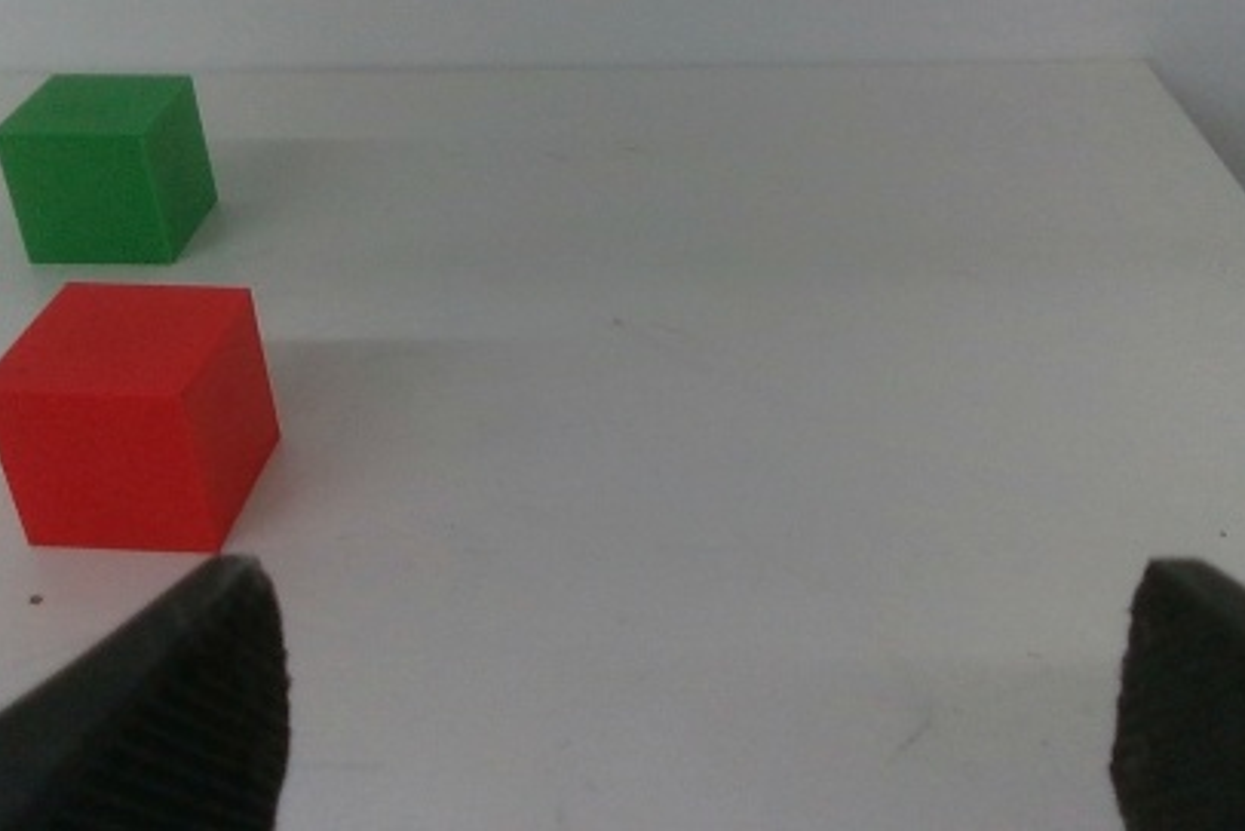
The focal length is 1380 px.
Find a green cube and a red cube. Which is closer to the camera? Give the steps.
Green cube: at (105, 167), depth ≈ 47.6 cm
Red cube: at (127, 390), depth ≈ 34.4 cm
Depths: 34.4 < 47.6
Answer: red cube
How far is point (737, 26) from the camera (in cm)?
63.3
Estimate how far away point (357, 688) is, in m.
0.327
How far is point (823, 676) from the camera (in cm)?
32.7
